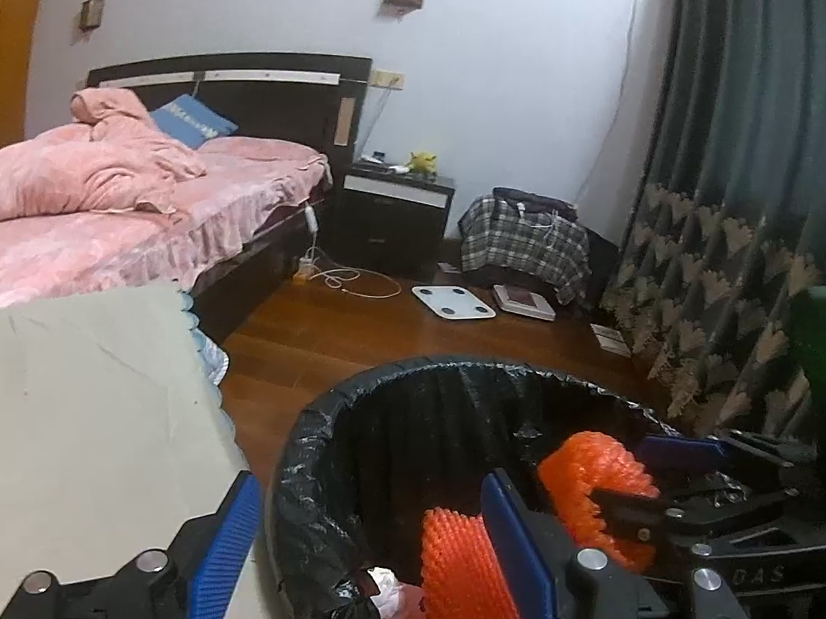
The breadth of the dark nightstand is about 497 mm.
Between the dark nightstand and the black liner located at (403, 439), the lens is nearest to the black liner.
